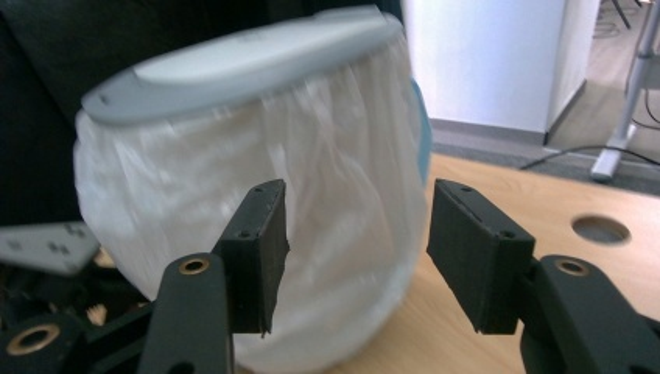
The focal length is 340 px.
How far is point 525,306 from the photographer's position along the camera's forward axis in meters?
0.071

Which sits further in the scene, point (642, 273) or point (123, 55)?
point (123, 55)

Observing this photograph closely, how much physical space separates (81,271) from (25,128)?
1057 mm

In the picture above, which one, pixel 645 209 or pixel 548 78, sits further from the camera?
pixel 548 78

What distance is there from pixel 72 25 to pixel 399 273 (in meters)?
1.240

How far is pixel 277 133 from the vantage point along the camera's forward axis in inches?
6.65

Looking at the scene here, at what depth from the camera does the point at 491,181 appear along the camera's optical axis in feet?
1.550

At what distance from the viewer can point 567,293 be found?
0.193 ft

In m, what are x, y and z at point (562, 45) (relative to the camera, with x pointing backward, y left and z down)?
(-1.448, -1.007, -0.606)

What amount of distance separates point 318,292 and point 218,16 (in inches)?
53.70

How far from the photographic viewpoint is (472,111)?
1.794 meters

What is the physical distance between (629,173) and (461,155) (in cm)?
66.4

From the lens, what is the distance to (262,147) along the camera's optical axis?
16.8 centimetres

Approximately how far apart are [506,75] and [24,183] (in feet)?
6.313

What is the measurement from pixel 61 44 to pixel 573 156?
6.577 feet

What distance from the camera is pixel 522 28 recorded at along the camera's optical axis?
145.0 centimetres

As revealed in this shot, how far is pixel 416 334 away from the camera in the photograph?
0.997ft

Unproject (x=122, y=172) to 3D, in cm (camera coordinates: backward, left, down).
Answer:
(-16.7, 10.3, -0.7)

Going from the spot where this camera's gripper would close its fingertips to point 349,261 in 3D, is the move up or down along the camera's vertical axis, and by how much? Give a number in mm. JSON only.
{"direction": "down", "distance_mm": 45}

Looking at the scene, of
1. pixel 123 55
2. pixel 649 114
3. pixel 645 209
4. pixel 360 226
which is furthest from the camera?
pixel 649 114

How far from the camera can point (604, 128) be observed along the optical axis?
5.454 ft

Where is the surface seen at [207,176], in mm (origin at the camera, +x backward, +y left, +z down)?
(-163, 59, -5)

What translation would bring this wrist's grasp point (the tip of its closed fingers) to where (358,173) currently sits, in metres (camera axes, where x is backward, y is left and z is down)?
(-0.092, -0.009, -0.014)

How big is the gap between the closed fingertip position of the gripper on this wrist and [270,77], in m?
0.088

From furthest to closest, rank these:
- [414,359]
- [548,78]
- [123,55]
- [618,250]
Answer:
[548,78]
[123,55]
[618,250]
[414,359]

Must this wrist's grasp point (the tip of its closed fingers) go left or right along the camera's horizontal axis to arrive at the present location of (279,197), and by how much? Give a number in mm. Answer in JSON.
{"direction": "left", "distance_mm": 22}

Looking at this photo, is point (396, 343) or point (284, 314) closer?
point (284, 314)
